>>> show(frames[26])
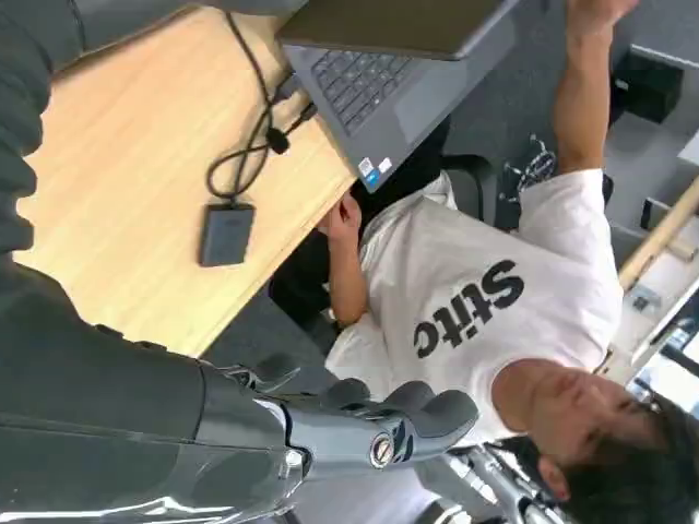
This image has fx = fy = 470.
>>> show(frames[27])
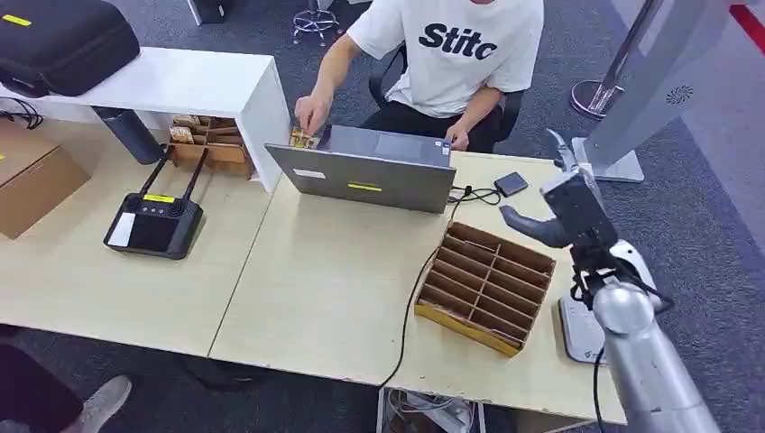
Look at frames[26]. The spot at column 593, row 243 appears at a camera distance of 71.6 cm.
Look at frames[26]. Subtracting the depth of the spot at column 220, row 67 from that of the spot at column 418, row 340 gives 40.5 cm.
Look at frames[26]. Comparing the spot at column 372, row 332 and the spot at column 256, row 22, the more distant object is the spot at column 372, row 332.
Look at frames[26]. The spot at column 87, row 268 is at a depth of 42.3 cm.
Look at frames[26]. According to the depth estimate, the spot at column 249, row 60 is 41.6 cm from the camera.
